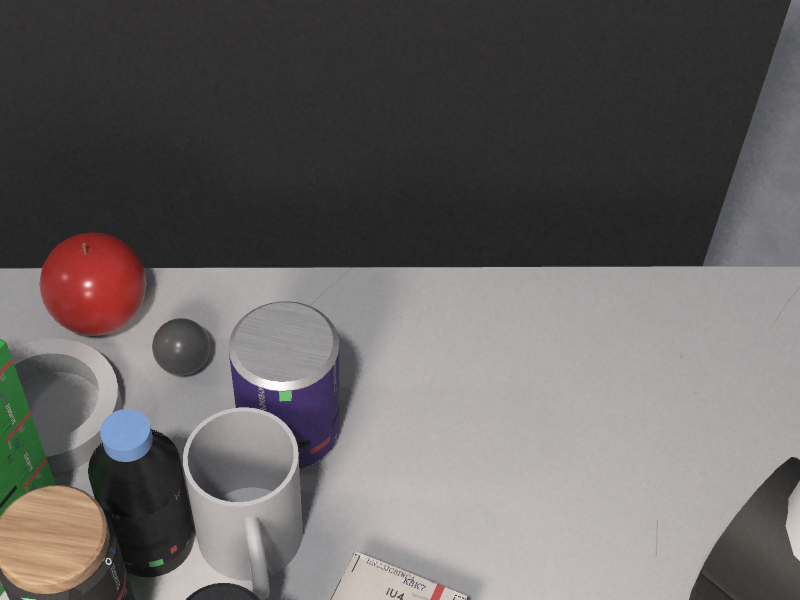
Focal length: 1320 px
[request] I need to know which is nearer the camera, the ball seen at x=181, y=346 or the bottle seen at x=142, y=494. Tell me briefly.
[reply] Going with the bottle.
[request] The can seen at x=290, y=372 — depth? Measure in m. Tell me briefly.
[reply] Approximately 0.868 metres.
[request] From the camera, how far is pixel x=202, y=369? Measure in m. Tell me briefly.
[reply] Close to 1.000 metres.
